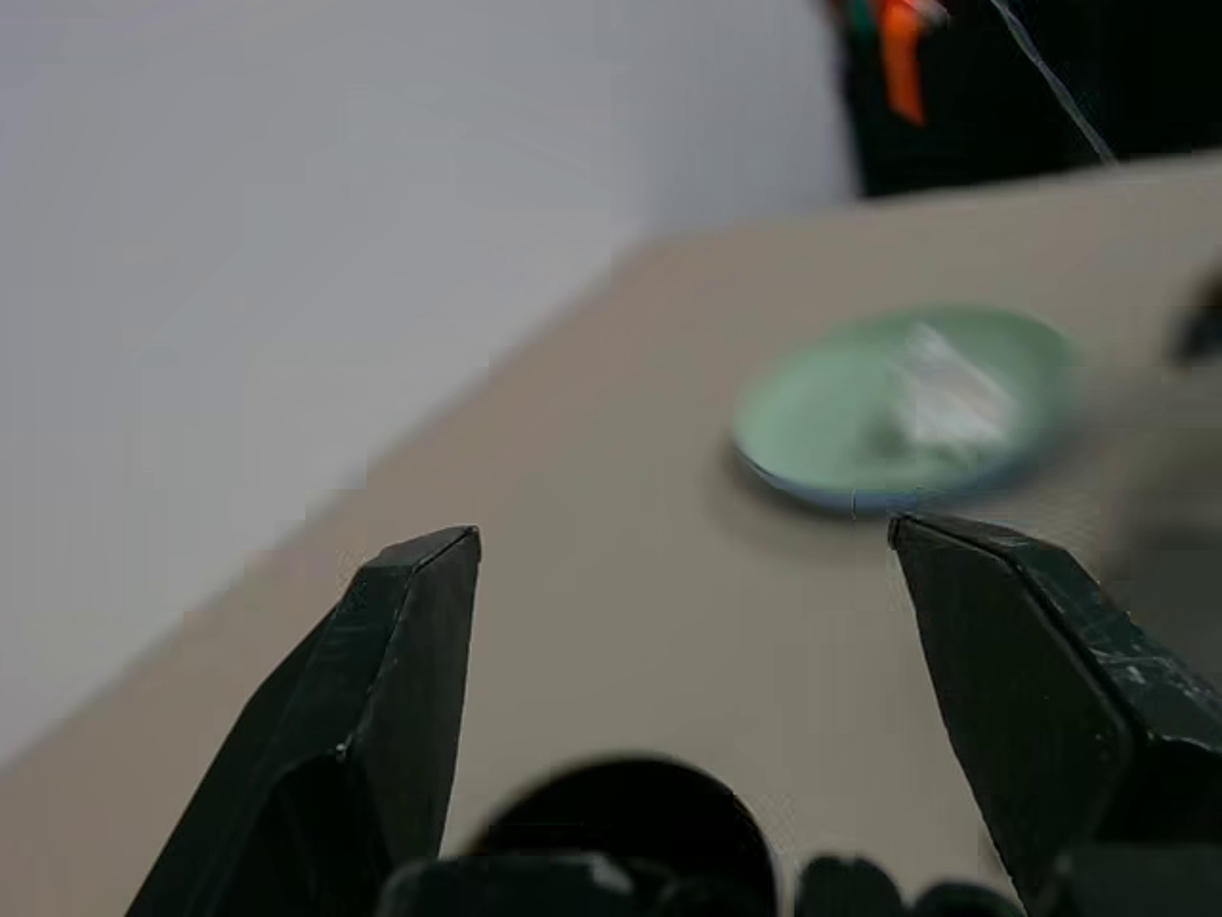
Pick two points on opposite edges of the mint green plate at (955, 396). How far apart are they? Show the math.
Actual size ≈ 19.2 cm
Opposite edges: (737, 448), (1075, 369)
Apparent size = √((1075 − 737)² + (448 − 369)²) = 347 px
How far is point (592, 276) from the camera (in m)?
0.899
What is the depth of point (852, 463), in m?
0.424
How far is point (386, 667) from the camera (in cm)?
6.6
